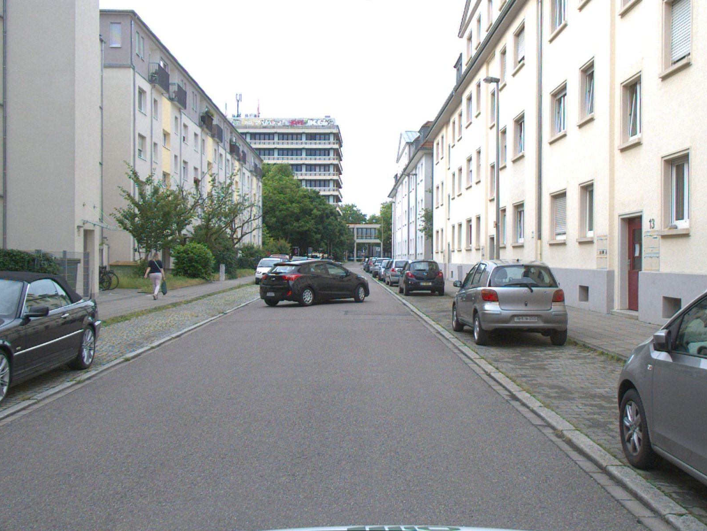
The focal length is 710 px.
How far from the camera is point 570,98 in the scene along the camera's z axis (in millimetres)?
20734

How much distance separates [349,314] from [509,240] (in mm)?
10872

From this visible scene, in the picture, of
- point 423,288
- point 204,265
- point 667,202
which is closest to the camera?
point 667,202

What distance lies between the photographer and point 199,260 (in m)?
38.9

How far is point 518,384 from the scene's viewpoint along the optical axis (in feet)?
28.9

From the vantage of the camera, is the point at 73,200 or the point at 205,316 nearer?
the point at 205,316

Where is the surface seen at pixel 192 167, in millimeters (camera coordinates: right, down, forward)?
(-13270, -7701, 59210)

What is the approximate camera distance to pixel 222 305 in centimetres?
2450

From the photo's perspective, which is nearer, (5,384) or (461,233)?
(5,384)

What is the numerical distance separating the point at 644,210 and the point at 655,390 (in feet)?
38.8

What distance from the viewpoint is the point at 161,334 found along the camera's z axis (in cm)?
1525

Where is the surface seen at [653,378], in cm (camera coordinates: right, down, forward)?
(216, 77, 510)

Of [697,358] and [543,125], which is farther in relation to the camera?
[543,125]

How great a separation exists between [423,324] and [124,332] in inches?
262

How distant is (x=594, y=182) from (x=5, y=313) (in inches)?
588

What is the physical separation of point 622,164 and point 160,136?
37829 mm

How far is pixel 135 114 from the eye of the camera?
4325 centimetres

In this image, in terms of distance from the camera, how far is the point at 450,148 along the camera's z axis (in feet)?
148

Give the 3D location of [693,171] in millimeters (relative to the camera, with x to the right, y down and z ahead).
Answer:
(6399, -1677, 13287)

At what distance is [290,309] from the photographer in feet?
71.4

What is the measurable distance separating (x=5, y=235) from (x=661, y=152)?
1953 centimetres

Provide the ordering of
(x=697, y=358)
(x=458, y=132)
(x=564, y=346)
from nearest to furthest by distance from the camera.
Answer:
1. (x=697, y=358)
2. (x=564, y=346)
3. (x=458, y=132)

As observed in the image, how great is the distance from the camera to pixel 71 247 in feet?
76.4
